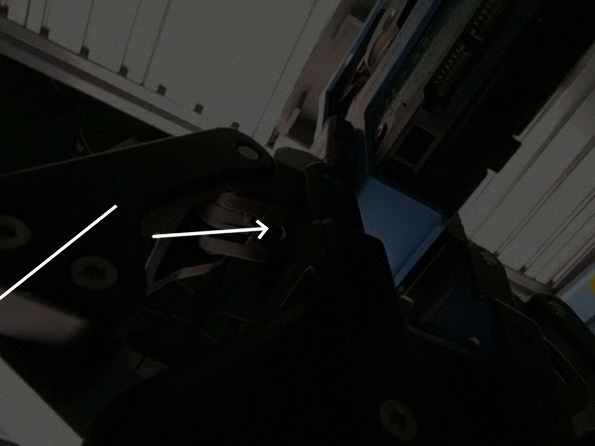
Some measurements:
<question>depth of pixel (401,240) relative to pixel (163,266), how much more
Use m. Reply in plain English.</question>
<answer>I'd say 0.028 meters.</answer>
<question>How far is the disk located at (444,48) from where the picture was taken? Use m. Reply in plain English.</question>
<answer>It's about 0.120 meters away.</answer>
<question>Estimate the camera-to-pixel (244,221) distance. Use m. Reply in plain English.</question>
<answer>Around 0.110 meters.</answer>
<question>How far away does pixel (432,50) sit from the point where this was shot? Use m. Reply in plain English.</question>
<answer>The depth is 0.129 meters.</answer>
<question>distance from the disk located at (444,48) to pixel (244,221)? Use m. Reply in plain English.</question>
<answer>Approximately 0.064 meters.</answer>
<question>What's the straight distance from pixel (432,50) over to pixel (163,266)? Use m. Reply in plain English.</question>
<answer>My estimate is 0.085 meters.</answer>
